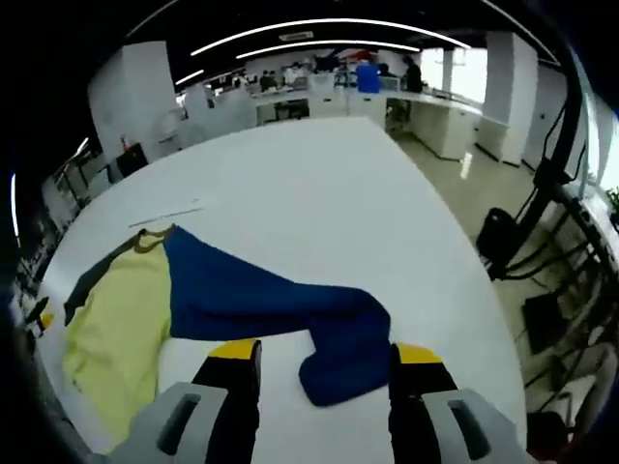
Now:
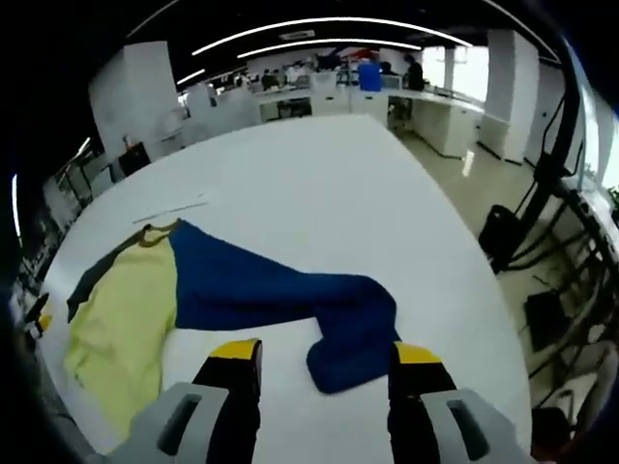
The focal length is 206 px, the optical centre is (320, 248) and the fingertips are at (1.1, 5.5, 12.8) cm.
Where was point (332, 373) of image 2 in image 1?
[325, 386]
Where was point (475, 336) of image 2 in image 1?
[471, 345]
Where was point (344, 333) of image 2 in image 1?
[337, 346]
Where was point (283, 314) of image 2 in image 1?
[277, 326]
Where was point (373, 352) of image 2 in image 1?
[367, 364]
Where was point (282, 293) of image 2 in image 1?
[276, 304]
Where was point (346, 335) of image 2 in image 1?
[339, 348]
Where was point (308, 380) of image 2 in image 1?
[300, 393]
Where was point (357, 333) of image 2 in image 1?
[350, 347]
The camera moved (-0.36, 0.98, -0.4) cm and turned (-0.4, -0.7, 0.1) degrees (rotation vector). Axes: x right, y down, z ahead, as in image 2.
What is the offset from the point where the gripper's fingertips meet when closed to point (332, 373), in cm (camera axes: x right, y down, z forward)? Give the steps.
Same point in image 1: (325, 386)
Lens distortion: too large to triangulate
Estimated depth ≈ 15.2 cm
Right of the camera ≈ 1.0 cm
Down from the camera ≈ 10.6 cm
From the fingertips = (right, down, depth) - fingertips = (1.0, 10.6, 15.2) - (1.1, 5.5, 12.8) = (-0.1, 5.1, 2.4) cm
Is that point where the fingertips would close? no
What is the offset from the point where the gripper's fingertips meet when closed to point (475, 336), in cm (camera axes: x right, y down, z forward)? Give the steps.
Same point in image 1: (471, 345)
Lens distortion: too large to triangulate
Estimated depth ≈ 15.1 cm
Right of the camera ≈ 15.7 cm
Down from the camera ≈ 8.9 cm
From the fingertips = (right, down, depth) - fingertips = (15.7, 8.9, 15.1) - (1.1, 5.5, 12.8) = (14.6, 3.4, 2.3) cm
Is that point where the fingertips would close? no
